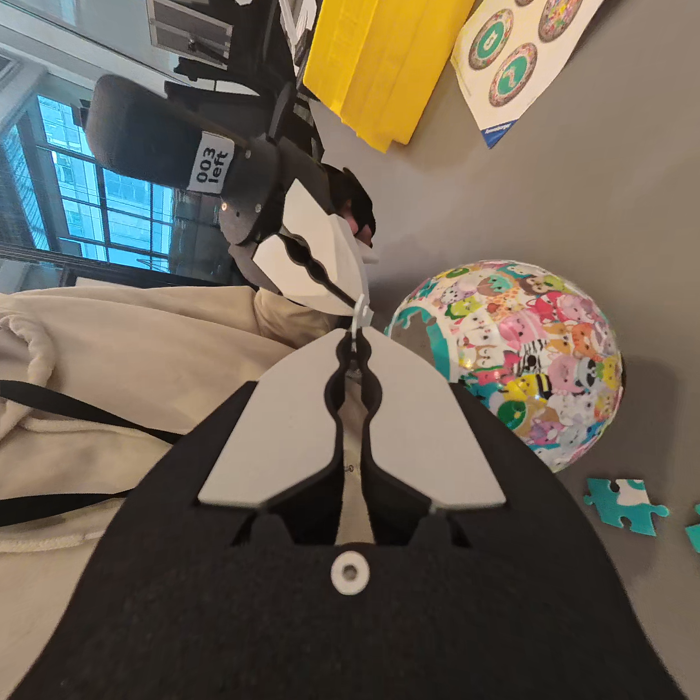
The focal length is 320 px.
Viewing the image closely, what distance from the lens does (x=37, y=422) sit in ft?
0.921

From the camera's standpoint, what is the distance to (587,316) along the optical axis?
14.0 cm

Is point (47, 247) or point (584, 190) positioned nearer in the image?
point (584, 190)

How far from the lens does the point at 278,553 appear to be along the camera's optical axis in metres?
0.051

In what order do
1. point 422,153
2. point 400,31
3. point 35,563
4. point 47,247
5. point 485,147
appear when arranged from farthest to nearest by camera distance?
1. point 47,247
2. point 422,153
3. point 400,31
4. point 485,147
5. point 35,563

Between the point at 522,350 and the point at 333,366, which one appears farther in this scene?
the point at 522,350

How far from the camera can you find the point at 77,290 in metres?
0.406

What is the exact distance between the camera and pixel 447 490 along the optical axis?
0.212ft

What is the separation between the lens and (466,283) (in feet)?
0.511

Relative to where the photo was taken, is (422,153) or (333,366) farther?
(422,153)

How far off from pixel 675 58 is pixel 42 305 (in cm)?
56.7

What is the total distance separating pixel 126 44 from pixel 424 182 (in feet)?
18.054

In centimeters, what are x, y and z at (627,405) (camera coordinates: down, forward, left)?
(3.3, 18.4, -16.6)

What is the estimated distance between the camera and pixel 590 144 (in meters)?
0.218

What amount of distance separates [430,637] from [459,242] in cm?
32.7

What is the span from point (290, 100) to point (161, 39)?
1.066 meters

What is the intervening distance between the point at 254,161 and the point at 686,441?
0.303 metres

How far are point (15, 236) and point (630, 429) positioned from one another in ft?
18.518

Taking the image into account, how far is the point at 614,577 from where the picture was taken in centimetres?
5.1

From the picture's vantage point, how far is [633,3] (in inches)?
8.04

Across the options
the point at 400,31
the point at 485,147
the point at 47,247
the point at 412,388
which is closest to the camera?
the point at 412,388

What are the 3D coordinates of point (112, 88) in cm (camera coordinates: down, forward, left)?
(-12.6, 15.6, 11.4)

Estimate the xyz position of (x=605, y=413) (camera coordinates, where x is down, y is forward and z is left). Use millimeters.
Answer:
(28, 139, -115)
